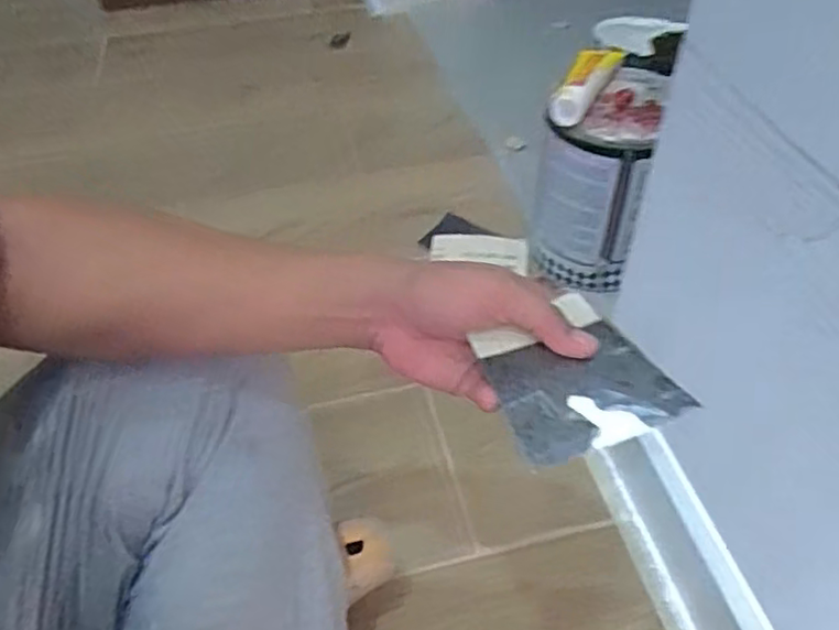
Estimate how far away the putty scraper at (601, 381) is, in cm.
39.5
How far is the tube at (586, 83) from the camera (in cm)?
77.2
